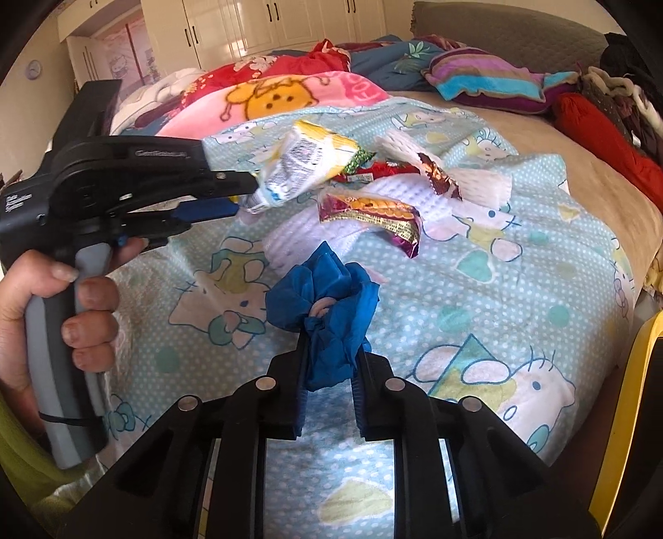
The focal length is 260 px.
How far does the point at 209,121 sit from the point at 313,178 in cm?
44.4 cm

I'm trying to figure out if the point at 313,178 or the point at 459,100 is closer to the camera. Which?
The point at 313,178

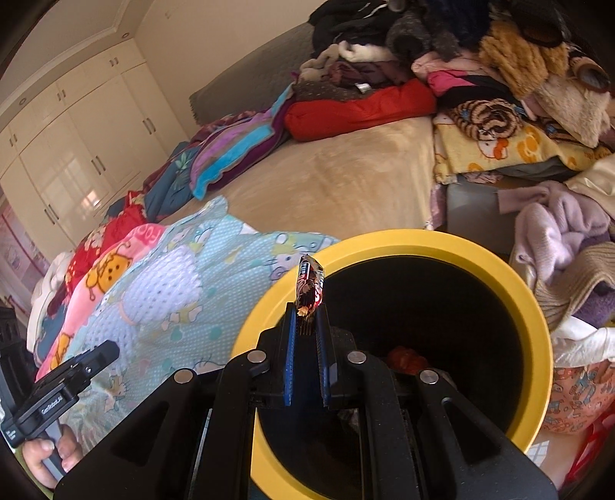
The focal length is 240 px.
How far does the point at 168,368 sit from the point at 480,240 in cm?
82.7 cm

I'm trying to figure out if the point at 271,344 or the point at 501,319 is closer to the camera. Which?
The point at 271,344

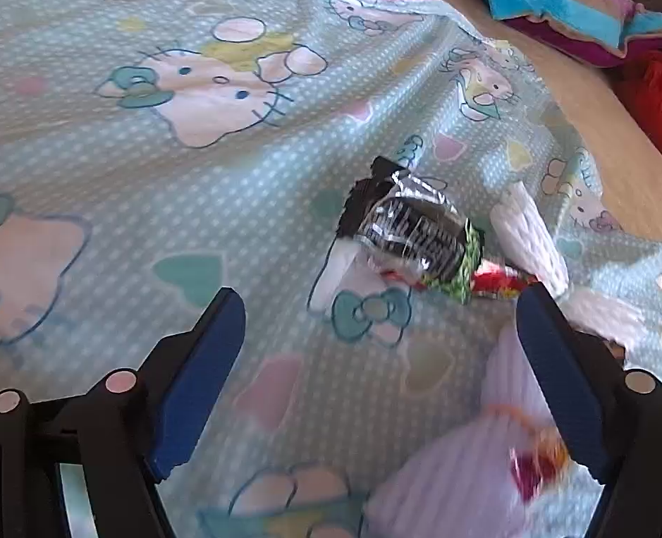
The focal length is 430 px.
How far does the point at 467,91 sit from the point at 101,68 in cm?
27.5 cm

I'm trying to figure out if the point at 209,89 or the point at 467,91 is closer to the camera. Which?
The point at 209,89

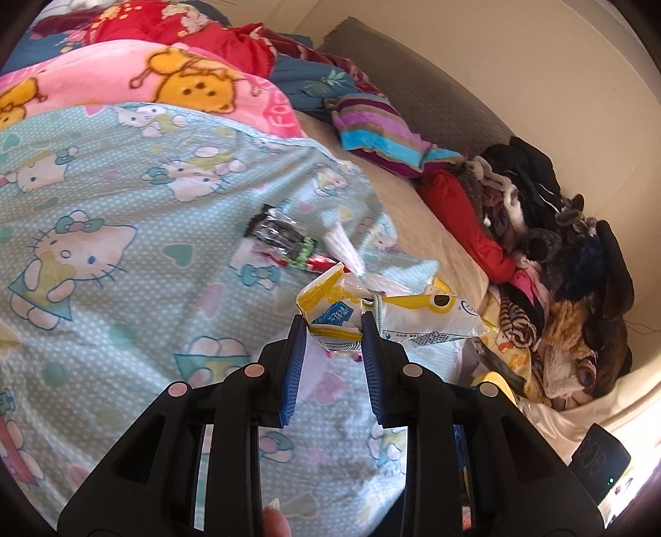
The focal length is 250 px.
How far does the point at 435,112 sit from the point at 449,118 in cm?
9.6 cm

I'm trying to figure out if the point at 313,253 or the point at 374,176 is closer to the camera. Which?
The point at 313,253

